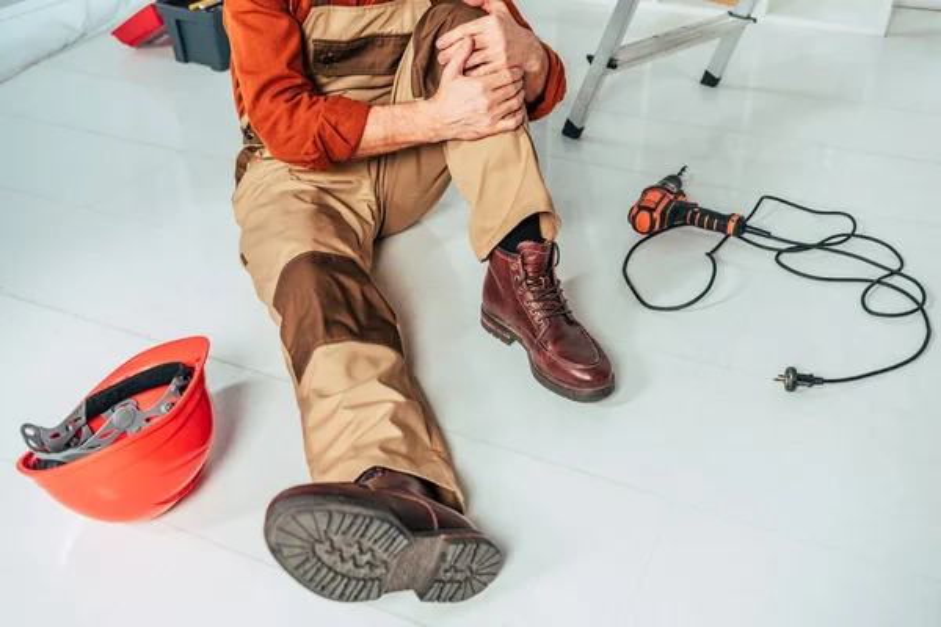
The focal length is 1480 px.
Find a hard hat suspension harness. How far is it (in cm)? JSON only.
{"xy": [112, 413], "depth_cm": 191.6}
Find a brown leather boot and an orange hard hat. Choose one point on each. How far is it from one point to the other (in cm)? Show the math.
Brown leather boot: at (378, 541), depth ≈ 165.9 cm
Orange hard hat: at (129, 438), depth ≈ 177.8 cm
Gap across the image ≈ 32.5 cm
Depth gap = 177.8 − 165.9 = 11.9 cm
Distance = √(gap across the image² + depth gap²) = √(32.5² + 11.9²) = 34.6 cm
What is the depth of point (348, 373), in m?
1.905
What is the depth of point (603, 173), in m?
2.687
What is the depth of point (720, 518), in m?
1.885
